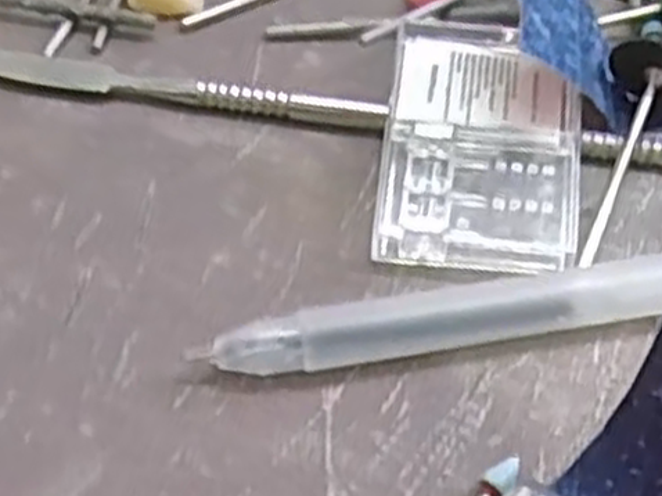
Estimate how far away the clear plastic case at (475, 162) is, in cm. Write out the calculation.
Opposite edges: (475, 25), (475, 271)
Actual size ~ 4.2 cm
Size in the image = 271 - 25 = 246 px
Focal length ~ 1070 px
Distance from the camera = focal length * actual size / size in the image = 1070 * 4.2 / 246 = 18.3 cm
